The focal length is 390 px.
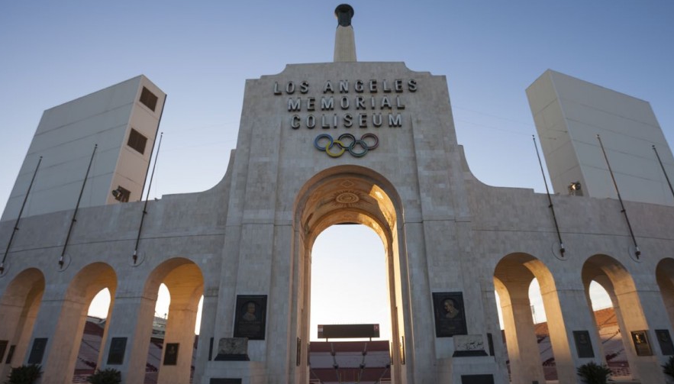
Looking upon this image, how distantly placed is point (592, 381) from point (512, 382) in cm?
815

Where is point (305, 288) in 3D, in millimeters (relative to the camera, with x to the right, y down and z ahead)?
(-2089, 6466, 26195)

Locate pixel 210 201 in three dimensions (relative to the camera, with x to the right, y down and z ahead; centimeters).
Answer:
(-808, 63, 2507)

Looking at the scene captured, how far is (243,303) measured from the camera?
20.4 meters

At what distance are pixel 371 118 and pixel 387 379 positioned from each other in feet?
120

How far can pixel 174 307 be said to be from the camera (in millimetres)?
29912

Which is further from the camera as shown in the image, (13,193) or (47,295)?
(13,193)

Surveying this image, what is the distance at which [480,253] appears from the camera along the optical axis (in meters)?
23.1

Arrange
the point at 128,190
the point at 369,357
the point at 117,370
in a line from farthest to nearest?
the point at 369,357 > the point at 128,190 > the point at 117,370

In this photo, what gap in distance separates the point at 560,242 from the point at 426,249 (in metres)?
9.05

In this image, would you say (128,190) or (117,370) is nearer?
(117,370)

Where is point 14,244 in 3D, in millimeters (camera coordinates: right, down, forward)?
(-22147, 3610, 27319)

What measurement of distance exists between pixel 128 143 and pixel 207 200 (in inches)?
529

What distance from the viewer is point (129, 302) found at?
23.0 metres

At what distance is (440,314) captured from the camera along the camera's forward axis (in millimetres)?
20022

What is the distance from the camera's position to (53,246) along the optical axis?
85.0ft

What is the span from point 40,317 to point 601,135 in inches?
1702

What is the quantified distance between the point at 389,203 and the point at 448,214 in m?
3.97

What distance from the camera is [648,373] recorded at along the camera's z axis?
71.5 feet

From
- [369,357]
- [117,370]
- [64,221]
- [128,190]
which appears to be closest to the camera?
[117,370]

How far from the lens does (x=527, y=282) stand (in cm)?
2869

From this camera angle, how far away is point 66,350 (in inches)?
929
